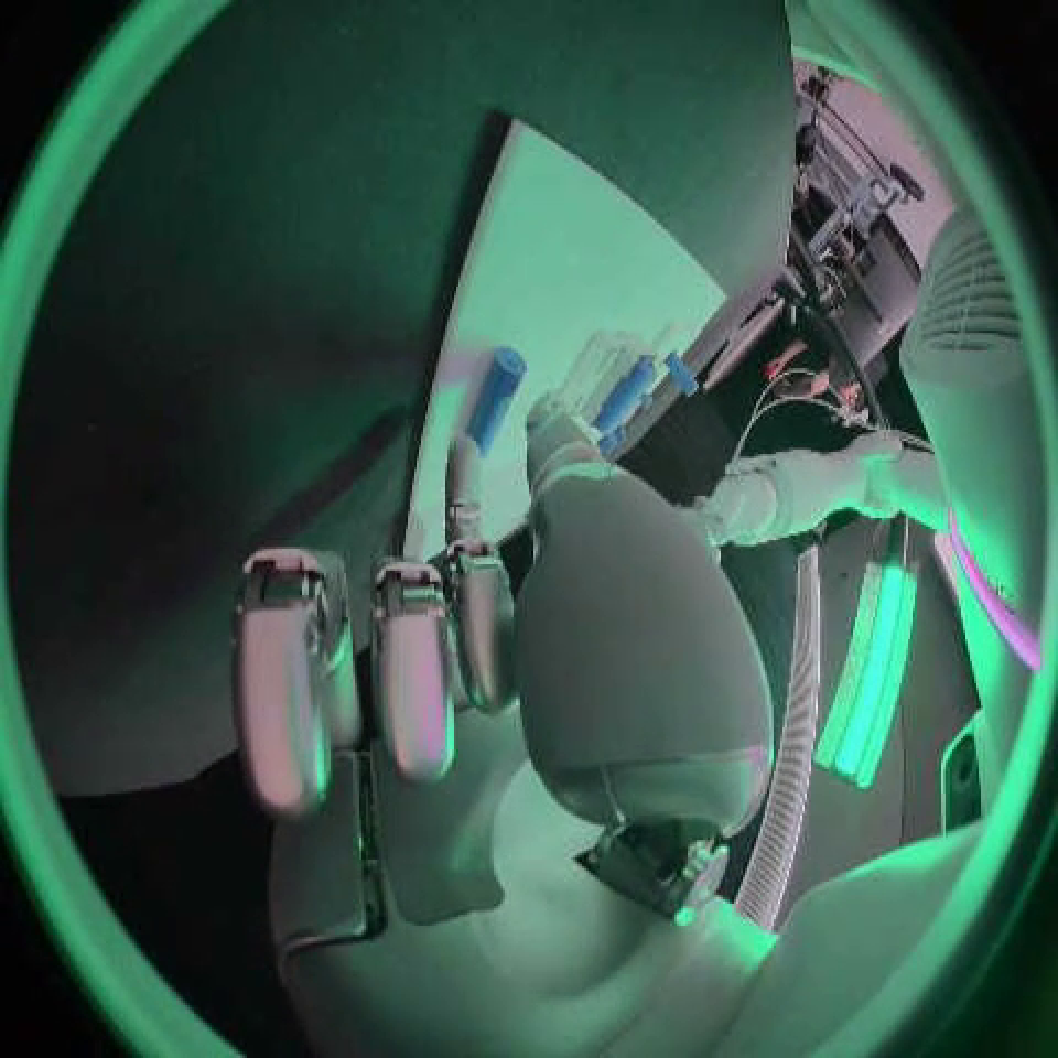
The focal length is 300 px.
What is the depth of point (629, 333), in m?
0.194
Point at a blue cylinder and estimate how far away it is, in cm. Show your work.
Position in the image: (627, 395)
Endpoints: (599, 430), (651, 362)
Size in pixels = √((651 − 599)² + (430 − 362)²) = 86 px
Actual size ≈ 6.3 cm
Distance from the camera = focal length × actual size ÷ size in pixels = 300 × 6.3 ÷ 86 = 22.0 cm
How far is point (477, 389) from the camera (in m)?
0.137
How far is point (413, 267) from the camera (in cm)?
7.5
